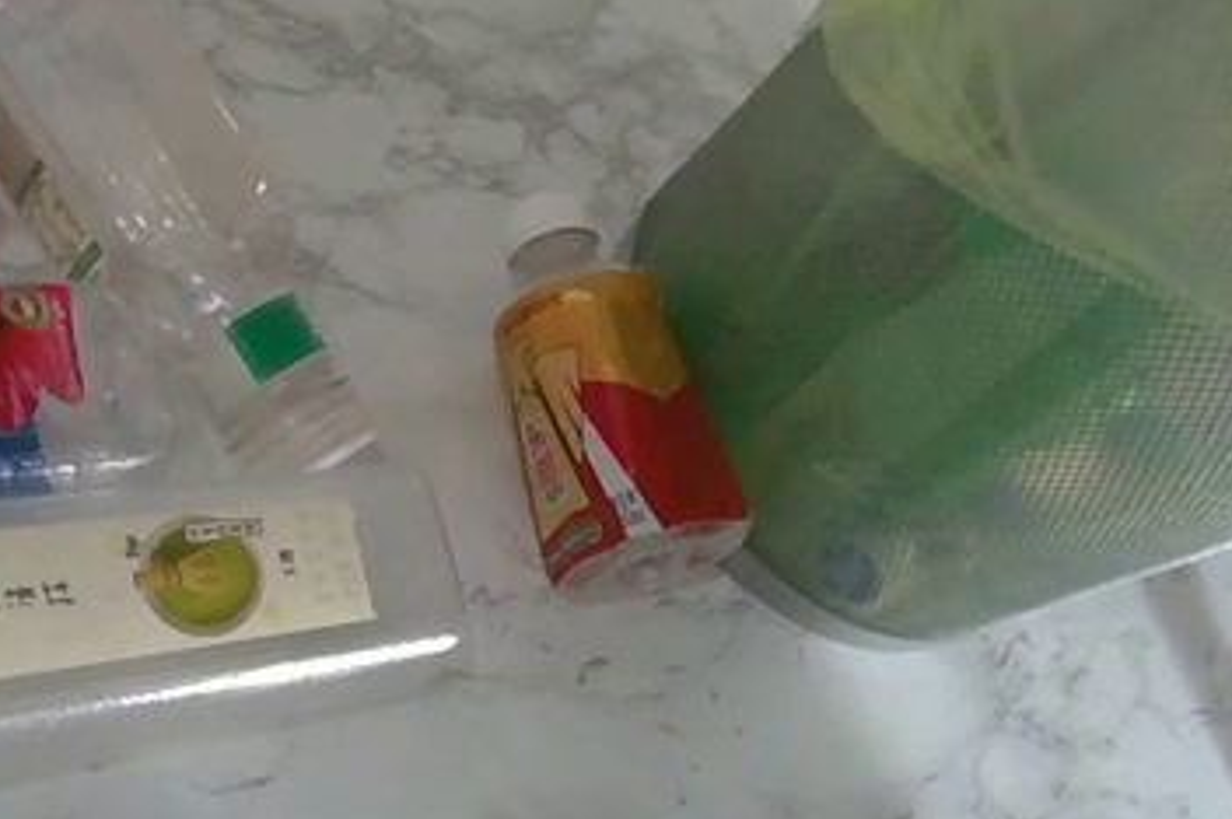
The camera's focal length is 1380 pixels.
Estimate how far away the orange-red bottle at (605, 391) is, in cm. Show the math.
True size ≈ 5.7 cm
Opposite edges: (512, 412), (686, 373)
Apparent size = √((686 - 512)² + (412 - 373)²) = 178 px
Distance = focal length · true size / apparent size = 1380 · 5.7 / 178 = 44.2 cm
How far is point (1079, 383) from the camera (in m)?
0.370
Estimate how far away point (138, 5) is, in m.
0.392
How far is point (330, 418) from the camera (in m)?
0.384
